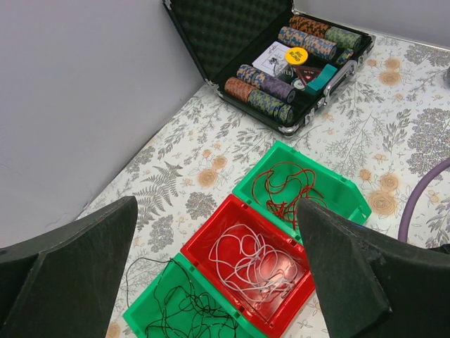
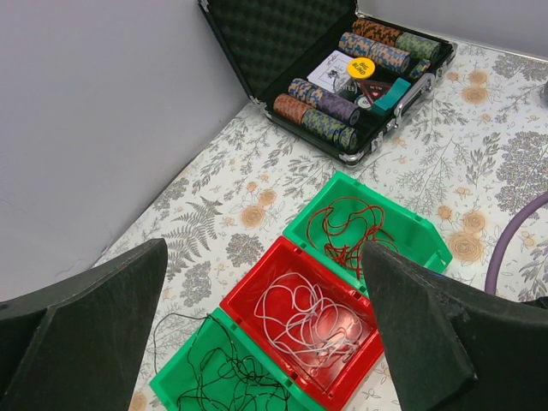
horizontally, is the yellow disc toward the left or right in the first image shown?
Right.
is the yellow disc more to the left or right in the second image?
Right.
